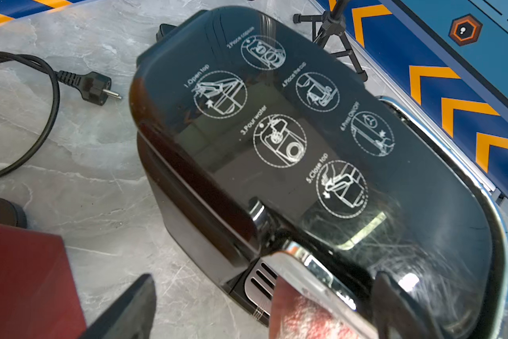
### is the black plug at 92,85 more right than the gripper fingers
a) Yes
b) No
b

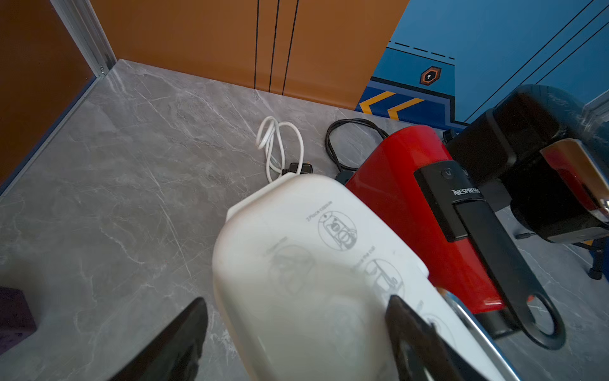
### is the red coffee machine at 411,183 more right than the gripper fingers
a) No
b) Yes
b

